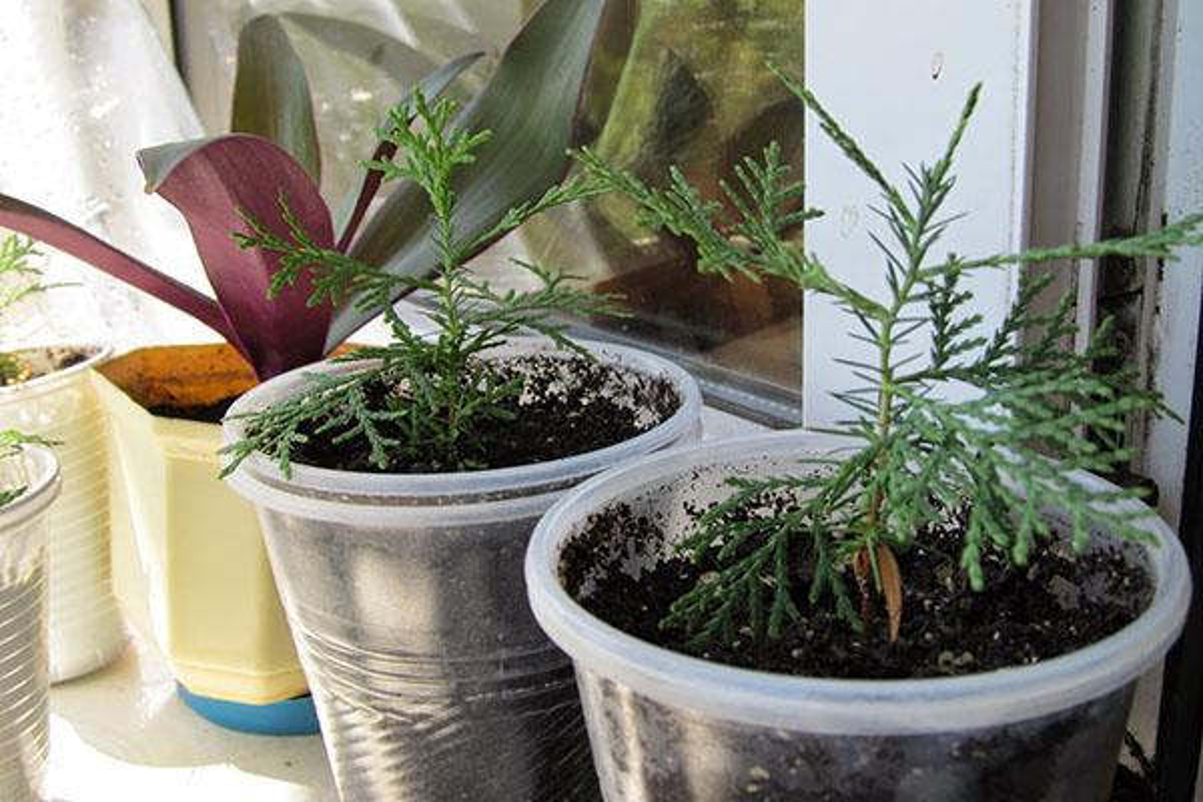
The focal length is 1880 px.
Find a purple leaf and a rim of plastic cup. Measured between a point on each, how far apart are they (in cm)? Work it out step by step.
Purple leaf: pixel (247, 271), depth: about 44.2 cm
Rim of plastic cup: pixel (821, 690), depth: about 27.7 cm
Gap in the image plane: about 13.7 cm
Depth gap = 44.2 - 27.7 = 16.5 cm
Distance = sqrt(gap in the image plane^2 + depth gap^2) = sqrt(13.7^2 + 16.5^2) = 21.4 cm
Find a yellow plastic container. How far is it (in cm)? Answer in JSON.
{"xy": [199, 526], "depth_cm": 45.9}
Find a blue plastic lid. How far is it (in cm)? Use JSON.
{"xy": [257, 714], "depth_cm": 47.7}
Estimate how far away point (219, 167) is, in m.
0.403
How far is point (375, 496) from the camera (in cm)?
35.8
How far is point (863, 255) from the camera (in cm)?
38.9
